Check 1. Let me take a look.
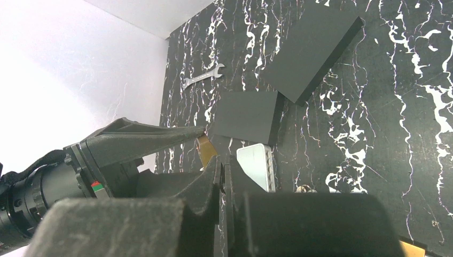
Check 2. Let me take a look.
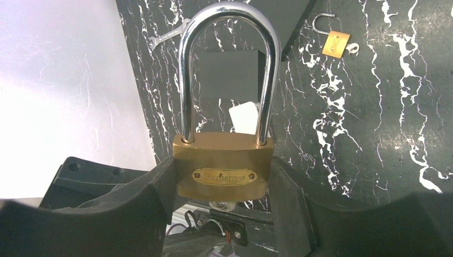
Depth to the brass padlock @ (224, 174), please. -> 14 centimetres
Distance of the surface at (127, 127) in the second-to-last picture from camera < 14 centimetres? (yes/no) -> no
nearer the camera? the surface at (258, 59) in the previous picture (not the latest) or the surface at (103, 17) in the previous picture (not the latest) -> the surface at (258, 59) in the previous picture (not the latest)
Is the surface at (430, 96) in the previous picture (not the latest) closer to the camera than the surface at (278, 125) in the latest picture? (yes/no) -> yes
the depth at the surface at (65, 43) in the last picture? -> 67 centimetres
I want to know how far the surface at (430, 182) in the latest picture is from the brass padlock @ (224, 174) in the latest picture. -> 37 centimetres
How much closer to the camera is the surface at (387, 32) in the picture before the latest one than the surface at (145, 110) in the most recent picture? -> 43 centimetres
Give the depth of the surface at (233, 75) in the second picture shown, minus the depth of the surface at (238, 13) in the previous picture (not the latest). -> -10 centimetres
